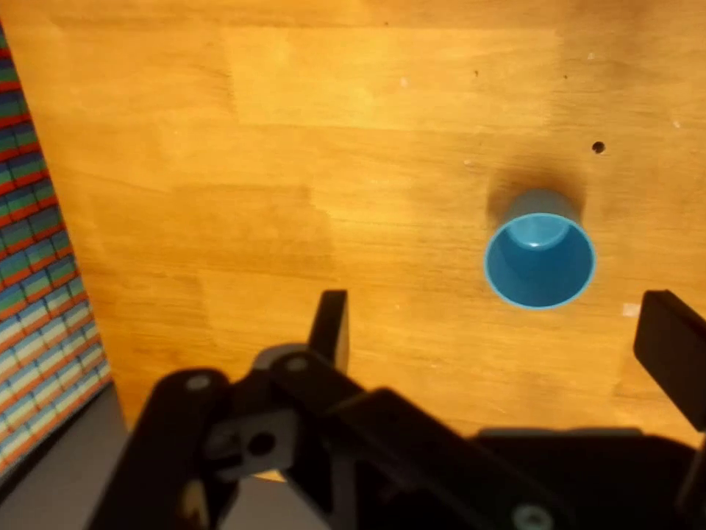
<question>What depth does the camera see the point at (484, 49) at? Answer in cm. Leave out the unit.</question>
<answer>40.9</answer>
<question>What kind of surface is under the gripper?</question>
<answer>It is a light, yellowish-brown wooden tabletop.</answer>
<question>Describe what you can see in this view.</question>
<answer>A blue cup sits on a wooden tabletop, towards the right of the view. Dark gripper parts reach in from the bottom and the right edge. Along the left edge there is a patterned strip in red, green, blue and white.</answer>
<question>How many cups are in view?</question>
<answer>There is one cup.</answer>
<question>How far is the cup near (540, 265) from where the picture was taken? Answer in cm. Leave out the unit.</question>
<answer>45.0</answer>
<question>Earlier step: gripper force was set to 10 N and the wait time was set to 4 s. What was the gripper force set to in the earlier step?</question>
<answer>10 N</answer>
